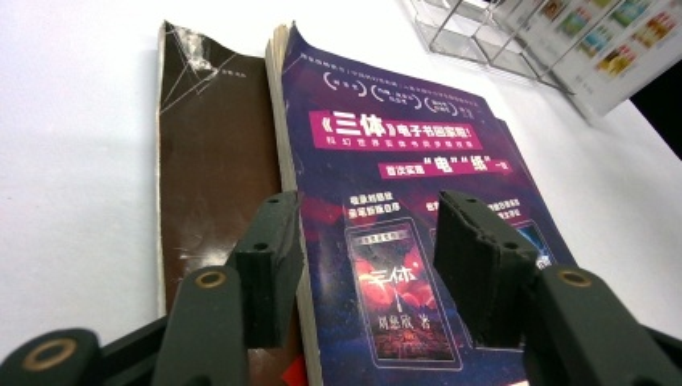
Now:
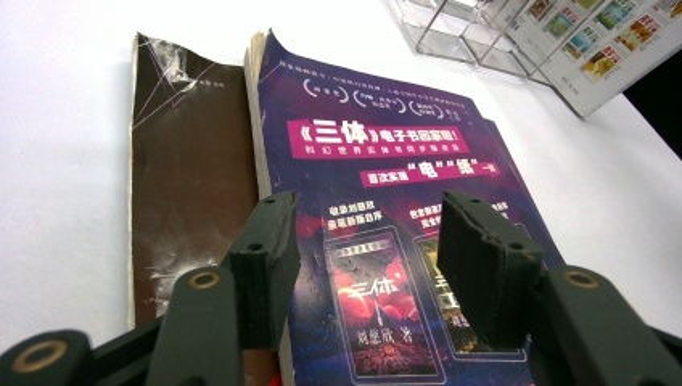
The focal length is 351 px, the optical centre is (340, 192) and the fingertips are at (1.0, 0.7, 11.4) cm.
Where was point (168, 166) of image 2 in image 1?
[193, 151]
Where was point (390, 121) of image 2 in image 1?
[406, 116]
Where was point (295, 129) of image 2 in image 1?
[316, 120]
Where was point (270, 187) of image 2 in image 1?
[294, 175]
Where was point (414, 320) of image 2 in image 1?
[431, 308]
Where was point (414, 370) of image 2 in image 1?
[432, 356]
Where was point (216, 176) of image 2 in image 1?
[239, 162]
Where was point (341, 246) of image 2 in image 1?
[362, 235]
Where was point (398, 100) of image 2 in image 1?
[413, 96]
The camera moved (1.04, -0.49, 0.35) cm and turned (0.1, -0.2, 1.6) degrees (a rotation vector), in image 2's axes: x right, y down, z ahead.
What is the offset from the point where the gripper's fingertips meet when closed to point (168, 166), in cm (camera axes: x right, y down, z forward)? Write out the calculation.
Match in image 1: (193, 151)
Lens distortion: small
With the camera's turn undone = (193, 151) rotated by (-0.1, 0.2, -1.6) degrees = (193, 156)
Parallax in x = 193 - 168 = 25 px
Pixels from centre = 193 - 340 = -147 px
Depth = (focal length · move right - pixels from centre · move ahead) / parallax = (351 · 1.04 - (-147) · 0.35) / 25 = (365.04 - (-51.45)) / 25 = 416.49 / 25 = 16.7 cm
Right of the camera = (x - centre x) · depth / focal length = (168 - 340) · 16.7 / 351 = -8.2 cm
Down from the camera = (y - centre y) · depth / focal length = (166 - 192) · 16.7 / 351 = -1.2 cm
From the fingertips = (right, down, depth) - fingertips = (-8.2, -1.2, 16.7) - (1.0, 0.7, 11.4) = (-9.2, -1.9, 5.3) cm
Between the fingers? no
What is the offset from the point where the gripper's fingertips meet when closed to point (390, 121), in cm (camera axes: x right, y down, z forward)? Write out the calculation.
Match in image 1: (406, 116)
Lens distortion: small
With the camera's turn undone = (406, 116) rotated by (-0.1, 0.2, -1.6) degrees = (405, 115)
Parallax in x = 405 - 390 = 15 px
Pixels from centre = 405 - 340 = 65 px
Depth = (focal length · move right - pixels from centre · move ahead) / parallax = (351 · 1.04 - 65 · 0.35) / 15 = (365.04 - 22.75) / 15 = 342.29 / 15 = 22.8 cm
Right of the camera = (x - centre x) · depth / focal length = (390 - 340) · 22.8 / 351 = 3.2 cm
Down from the camera = (y - centre y) · depth / focal length = (121 - 192) · 22.8 / 351 = -4.6 cm
From the fingertips = (right, down, depth) - fingertips = (3.2, -4.6, 22.8) - (1.0, 0.7, 11.4) = (2.2, -5.3, 11.4) cm
Between the fingers? no
